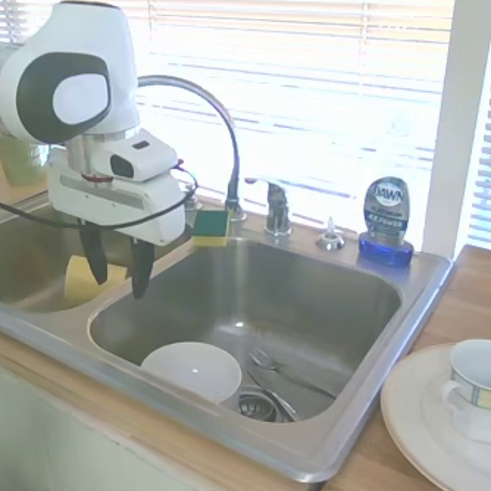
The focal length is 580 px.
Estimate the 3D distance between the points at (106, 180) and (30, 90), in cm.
16.2
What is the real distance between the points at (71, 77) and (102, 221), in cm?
21.1
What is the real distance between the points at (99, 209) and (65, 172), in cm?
6.5
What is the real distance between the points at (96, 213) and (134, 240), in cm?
5.9
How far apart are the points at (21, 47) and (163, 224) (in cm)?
22.6
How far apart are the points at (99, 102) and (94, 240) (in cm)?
22.7
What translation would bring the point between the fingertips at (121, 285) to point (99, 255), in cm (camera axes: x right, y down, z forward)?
-2.9, -4.0, 0.2
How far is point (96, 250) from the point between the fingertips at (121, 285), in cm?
5.6
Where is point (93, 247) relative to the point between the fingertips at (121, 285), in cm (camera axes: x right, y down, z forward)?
-3.4, -5.0, -1.0
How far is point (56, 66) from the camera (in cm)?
52.3
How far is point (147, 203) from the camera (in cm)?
62.7
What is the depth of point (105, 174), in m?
0.632
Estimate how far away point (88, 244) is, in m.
0.742
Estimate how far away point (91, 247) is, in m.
0.741
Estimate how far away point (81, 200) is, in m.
0.705
